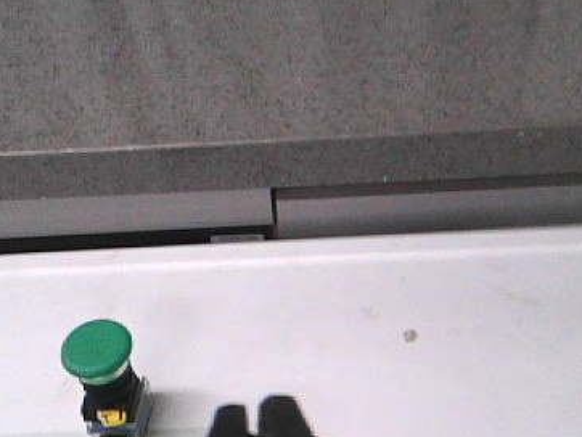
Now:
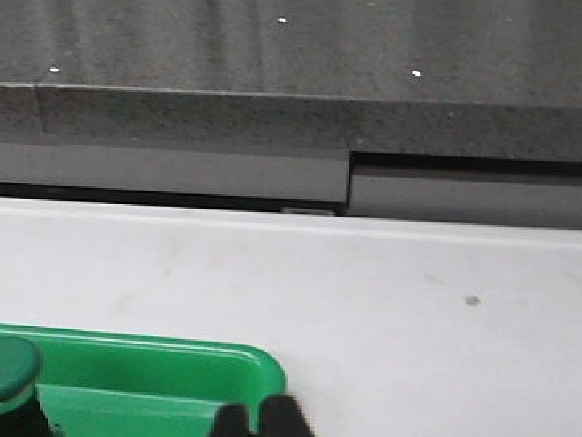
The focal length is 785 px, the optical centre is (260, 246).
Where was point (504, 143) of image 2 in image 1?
[423, 167]
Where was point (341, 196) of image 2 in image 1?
[268, 220]
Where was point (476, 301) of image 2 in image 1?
[414, 336]
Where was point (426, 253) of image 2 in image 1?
[359, 277]
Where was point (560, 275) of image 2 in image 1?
[488, 289]
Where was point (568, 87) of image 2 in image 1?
[480, 98]
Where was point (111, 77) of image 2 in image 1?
[7, 139]
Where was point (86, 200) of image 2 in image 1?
[4, 250]
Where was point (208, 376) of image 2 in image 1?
out of view
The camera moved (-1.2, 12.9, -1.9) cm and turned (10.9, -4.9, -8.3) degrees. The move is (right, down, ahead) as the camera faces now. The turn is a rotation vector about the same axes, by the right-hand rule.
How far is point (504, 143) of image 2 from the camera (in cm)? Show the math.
In image 1: (423, 167)
Lens distortion: small
Without the rotation = (423, 167) rotated by (-10.9, 4.9, 8.3) degrees = (494, 346)
Disparity in y = 346 - 143 = 203 px
Pixels from centre = 346 - 246 = 100 px
Depth = (focal length * move down - pixels from centre * move ahead) / disparity = (785 * 12.9 - 100 * (-1.9)) / 203 = (10126.5 - (-190)) / 203 = 10316.5 / 203 = 50.8 cm
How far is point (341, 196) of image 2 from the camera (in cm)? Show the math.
In image 1: (268, 220)
Lens distortion: small
Without the rotation = (268, 220) rotated by (-10.9, 4.9, 8.3) degrees = (329, 377)
Disparity in y = 377 - 196 = 181 px
Pixels from centre = 377 - 246 = 131 px
Depth = (focal length * move down - pixels from centre * move ahead) / disparity = (785 * 12.9 - 131 * (-1.9)) / 181 = (10126.5 - (-248.9)) / 181 = 10375.4 / 181 = 57.3 cm
